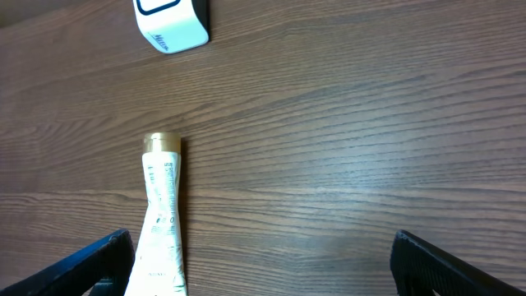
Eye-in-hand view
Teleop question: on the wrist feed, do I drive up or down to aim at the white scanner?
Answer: up
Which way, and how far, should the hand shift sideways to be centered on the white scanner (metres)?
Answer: left by 0.119 m
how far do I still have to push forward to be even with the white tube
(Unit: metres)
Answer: 0.148 m
